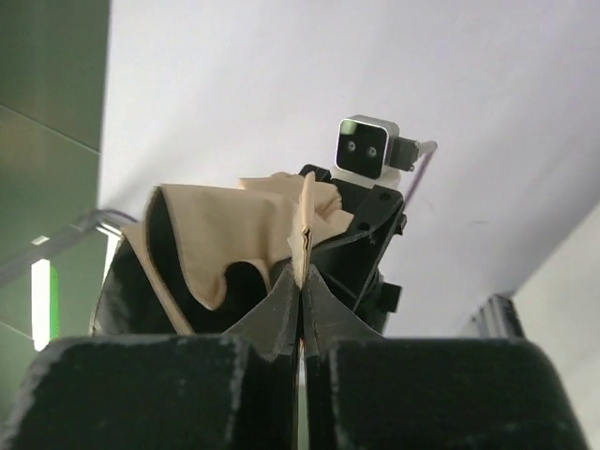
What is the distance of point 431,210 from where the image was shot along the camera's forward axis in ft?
2.35

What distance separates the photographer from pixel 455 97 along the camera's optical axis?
24.21 inches

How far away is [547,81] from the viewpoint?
572 millimetres

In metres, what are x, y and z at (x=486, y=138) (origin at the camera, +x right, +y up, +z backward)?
(0.316, 0.139, -0.631)

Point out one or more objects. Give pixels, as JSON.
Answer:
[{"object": "tan strap", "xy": [302, 230]}]

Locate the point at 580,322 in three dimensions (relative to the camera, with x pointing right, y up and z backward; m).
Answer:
(0.390, -0.146, -0.507)

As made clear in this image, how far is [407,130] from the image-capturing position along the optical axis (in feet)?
2.16

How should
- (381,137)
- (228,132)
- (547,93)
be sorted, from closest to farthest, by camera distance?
(381,137), (547,93), (228,132)

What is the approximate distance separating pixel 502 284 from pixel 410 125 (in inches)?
15.09

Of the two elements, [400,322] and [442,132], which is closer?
[442,132]

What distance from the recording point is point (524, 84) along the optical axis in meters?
0.58

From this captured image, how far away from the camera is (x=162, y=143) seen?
788mm

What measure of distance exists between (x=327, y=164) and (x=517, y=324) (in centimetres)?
45.3

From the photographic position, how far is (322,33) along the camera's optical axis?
61.2cm

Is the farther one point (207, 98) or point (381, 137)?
point (207, 98)

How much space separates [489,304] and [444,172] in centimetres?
30.6

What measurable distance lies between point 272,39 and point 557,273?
24.54 inches

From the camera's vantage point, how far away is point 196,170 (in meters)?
0.80
